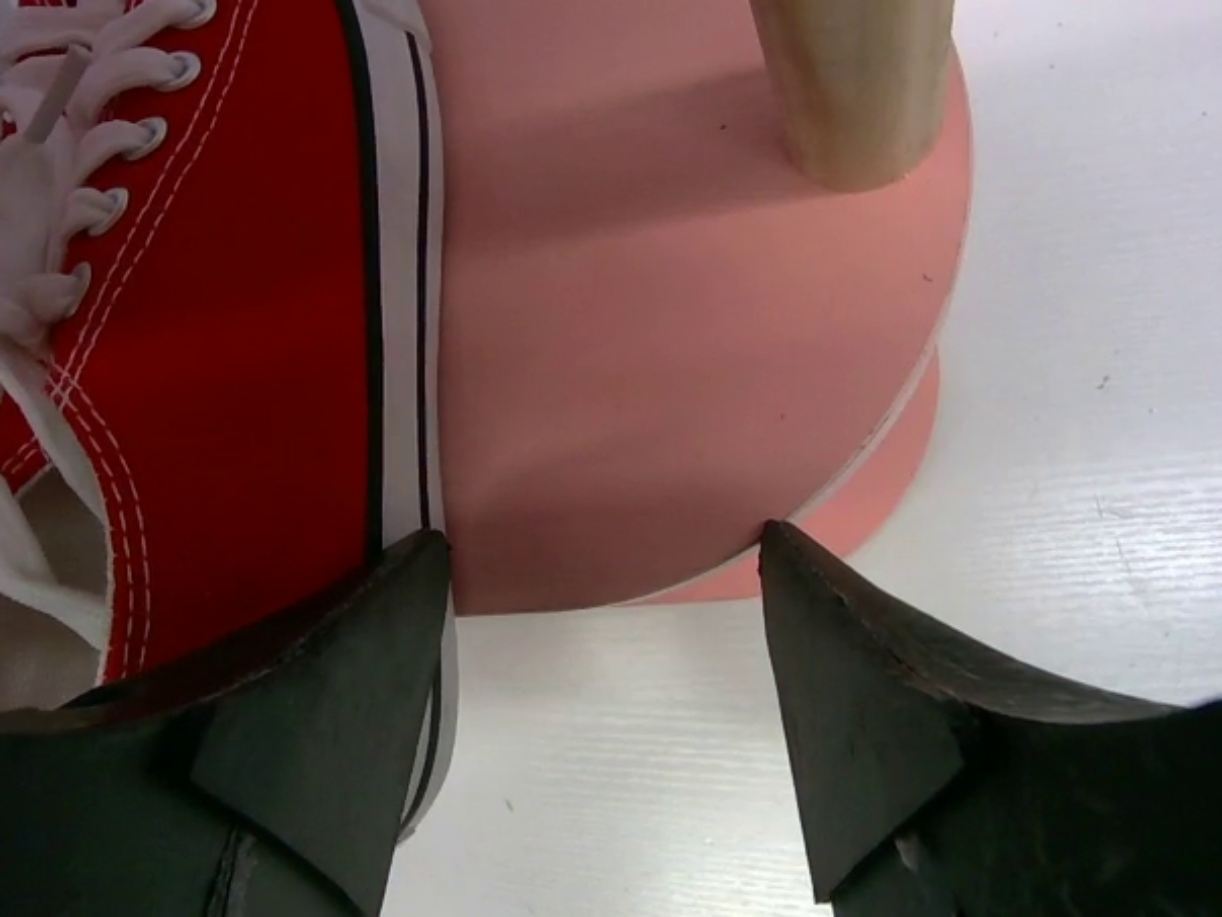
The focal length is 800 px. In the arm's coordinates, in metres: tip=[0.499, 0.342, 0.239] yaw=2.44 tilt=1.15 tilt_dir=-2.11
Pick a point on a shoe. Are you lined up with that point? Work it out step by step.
Shoe: pixel (211, 213)
Going straight down, the gripper lands at: (604, 544)
Offset right in the picture ≈ -0.062 m
Offset up in the picture ≈ 0.059 m
Picture right, in the arm's axes = (cos(yaw), sin(yaw)) = (cos(2.44), sin(2.44)) = (-0.764, 0.645)
Picture up, in the arm's axes = (-sin(yaw), cos(yaw)) = (-0.645, -0.764)
Move = offset right × picture right + offset up × picture up = -0.062 × (-0.764, 0.645) + 0.059 × (-0.645, -0.764) = (0.009, -0.085) m
New position = tip + move = (0.499, 0.342) + (0.009, -0.085) = (0.508, 0.257) m
Length of the move = √(0.009² + (-0.085)²) = 0.085 m
Lined up (within 0.02 m)? 0.085 ≥ 0.02, so no
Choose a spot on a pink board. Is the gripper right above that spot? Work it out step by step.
Pink board: pixel (688, 332)
Going straight down, the gripper lands at: (604, 544)
Offset right in the picture ≈ 0.017 m
Offset up in the picture ≈ 0.038 m
Picture right, in the arm's axes = (cos(yaw), sin(yaw)) = (cos(2.44), sin(2.44)) = (-0.764, 0.645)
Picture up, in the arm's axes = (-sin(yaw), cos(yaw)) = (-0.645, -0.764)
Move = offset right × picture right + offset up × picture up = 0.017 × (-0.764, 0.645) + 0.038 × (-0.645, -0.764) = (-0.037, -0.018) m
New position = tip + move = (0.499, 0.342) + (-0.037, -0.018) = (0.462, 0.324) m
Length of the move = √((-0.037)² + (-0.018)²) = 0.041 m
Lined up (within 0.02 m)? 0.041 ≥ 0.02, so no
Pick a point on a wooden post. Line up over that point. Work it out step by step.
Wooden post: pixel (854, 21)
Going straight down, the gripper lands at: (604, 544)
Offset right in the picture ≈ 0.055 m
Offset up in the picture ≈ 0.062 m
Picture right, in the arm's axes = (cos(yaw), sin(yaw)) = (cos(2.44), sin(2.44)) = (-0.764, 0.645)
Picture up, in the arm's axes = (-sin(yaw), cos(yaw)) = (-0.645, -0.764)
Move = offset right × picture right + offset up × picture up = 0.055 × (-0.764, 0.645) + 0.062 × (-0.645, -0.764) = (-0.082, -0.012) m
New position = tip + move = (0.499, 0.342) + (-0.082, -0.012) = (0.417, 0.330) m
Length of the move = √((-0.082)² + (-0.012)²) = 0.083 m
Lined up already (within 0.02 m)? 0.083 ≥ 0.02, so no
